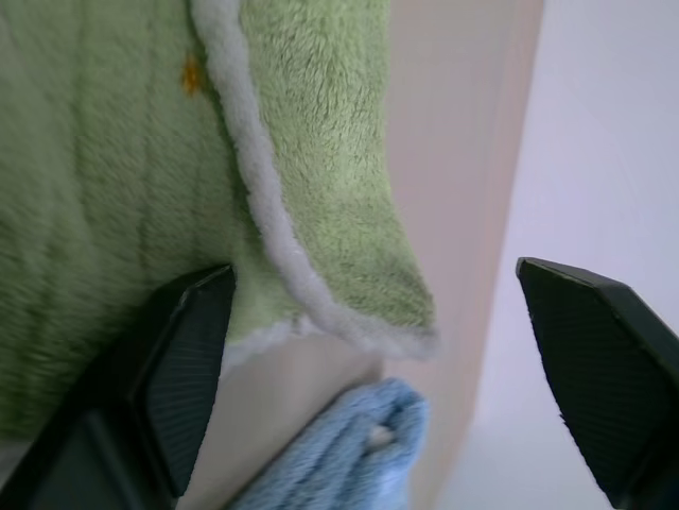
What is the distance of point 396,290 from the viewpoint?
0.11 meters

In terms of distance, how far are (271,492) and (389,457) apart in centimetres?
5.3

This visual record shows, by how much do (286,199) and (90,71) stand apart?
4.3cm

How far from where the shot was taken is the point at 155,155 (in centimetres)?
7.3

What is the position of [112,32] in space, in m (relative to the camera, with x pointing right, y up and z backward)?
(-0.034, 0.034, -0.063)

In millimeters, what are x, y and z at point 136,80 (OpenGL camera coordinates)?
(-32, 28, -67)

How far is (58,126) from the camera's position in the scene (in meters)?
0.06

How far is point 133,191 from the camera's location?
0.233 ft

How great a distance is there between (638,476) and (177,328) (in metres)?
0.07

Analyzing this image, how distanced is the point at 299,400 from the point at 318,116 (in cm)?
9.7

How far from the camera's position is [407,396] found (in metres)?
0.19

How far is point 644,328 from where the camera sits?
6.3 cm

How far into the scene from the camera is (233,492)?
12.2 centimetres

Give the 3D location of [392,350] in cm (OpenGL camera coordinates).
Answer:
(1.5, -2.4, -10.7)

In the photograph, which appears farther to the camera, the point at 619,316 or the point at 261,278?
the point at 261,278

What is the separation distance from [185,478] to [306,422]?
9.2 centimetres

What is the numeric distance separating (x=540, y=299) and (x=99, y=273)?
3.42 inches

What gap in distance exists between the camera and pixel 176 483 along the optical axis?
6.5cm

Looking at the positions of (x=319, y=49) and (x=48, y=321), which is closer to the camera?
(x=48, y=321)

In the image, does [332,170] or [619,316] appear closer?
[619,316]

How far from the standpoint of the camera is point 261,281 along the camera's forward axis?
10.5cm
